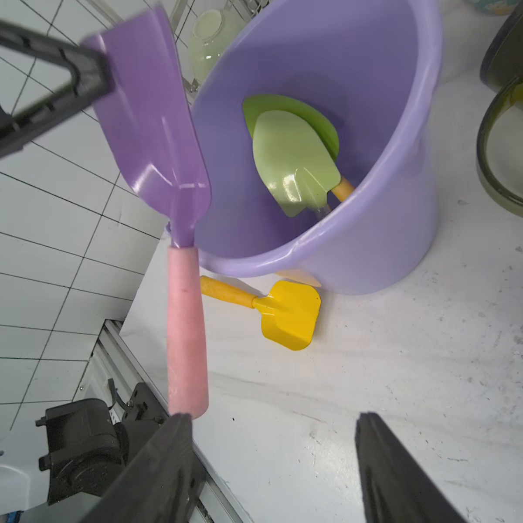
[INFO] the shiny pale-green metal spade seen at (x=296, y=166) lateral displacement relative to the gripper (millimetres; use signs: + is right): 19
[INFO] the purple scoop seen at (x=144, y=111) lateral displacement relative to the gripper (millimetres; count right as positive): -66
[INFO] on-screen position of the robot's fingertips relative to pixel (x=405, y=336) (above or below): below
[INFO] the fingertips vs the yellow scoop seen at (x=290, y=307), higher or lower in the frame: lower
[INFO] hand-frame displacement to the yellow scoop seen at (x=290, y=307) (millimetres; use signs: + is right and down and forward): [17, 113, 226]
